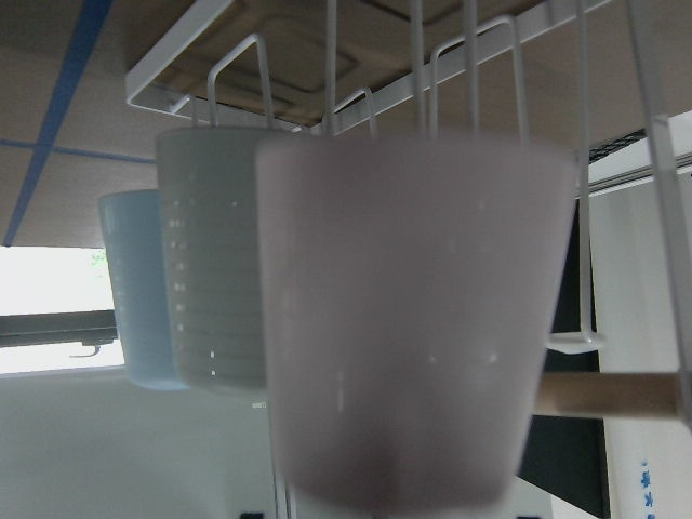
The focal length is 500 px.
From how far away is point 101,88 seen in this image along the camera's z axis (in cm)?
27.9

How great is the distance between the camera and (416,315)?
102 millimetres

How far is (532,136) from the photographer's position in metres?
0.414

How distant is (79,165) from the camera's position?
39.3 cm

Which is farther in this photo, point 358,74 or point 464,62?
point 358,74

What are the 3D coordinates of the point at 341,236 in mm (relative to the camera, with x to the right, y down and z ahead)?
(-1, -4, 102)

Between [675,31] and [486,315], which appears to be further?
[675,31]

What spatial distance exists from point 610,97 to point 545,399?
0.903 ft

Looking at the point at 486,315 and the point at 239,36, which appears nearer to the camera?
the point at 486,315

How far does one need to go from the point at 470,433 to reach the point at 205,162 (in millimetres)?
102

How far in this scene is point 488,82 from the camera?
31.3 cm

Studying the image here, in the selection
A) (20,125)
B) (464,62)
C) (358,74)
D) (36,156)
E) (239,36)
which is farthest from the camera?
(36,156)

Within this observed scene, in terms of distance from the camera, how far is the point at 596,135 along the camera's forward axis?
16.68 inches

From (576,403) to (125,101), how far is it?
28.3 cm

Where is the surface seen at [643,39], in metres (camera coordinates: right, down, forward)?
(0.085, -0.063, 0.143)

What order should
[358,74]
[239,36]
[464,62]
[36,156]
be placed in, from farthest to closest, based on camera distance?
[36,156], [358,74], [464,62], [239,36]

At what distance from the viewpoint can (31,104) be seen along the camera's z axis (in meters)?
0.290

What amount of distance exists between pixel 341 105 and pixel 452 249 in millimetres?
224

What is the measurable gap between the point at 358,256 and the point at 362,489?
5.1 cm

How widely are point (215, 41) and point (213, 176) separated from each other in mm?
129

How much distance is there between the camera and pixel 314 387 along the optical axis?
11.1 cm

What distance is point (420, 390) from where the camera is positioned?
10.4 centimetres

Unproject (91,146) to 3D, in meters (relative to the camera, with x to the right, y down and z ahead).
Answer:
(-0.184, -0.080, 0.359)
